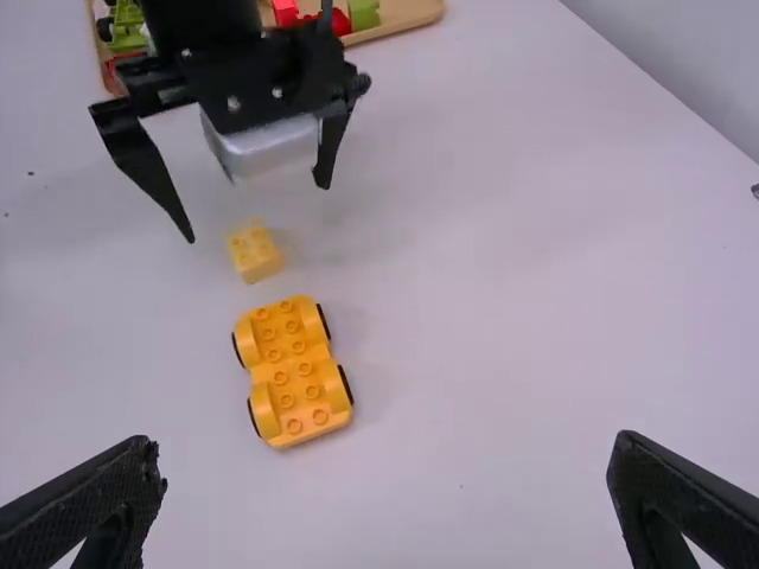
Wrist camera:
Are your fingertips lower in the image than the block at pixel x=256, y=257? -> Yes.
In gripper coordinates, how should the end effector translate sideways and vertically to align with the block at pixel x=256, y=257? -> The sideways and vertical offset from the gripper's axis to the block at pixel x=256, y=257 is 9.2 cm to the left and 5.3 cm down.
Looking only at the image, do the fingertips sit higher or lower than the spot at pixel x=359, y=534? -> In the image, the fingertips appear higher than the spot at pixel x=359, y=534.
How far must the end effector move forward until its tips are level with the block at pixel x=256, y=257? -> For the fingertips to be even with the block at pixel x=256, y=257, the arm must advance 24.3 cm.
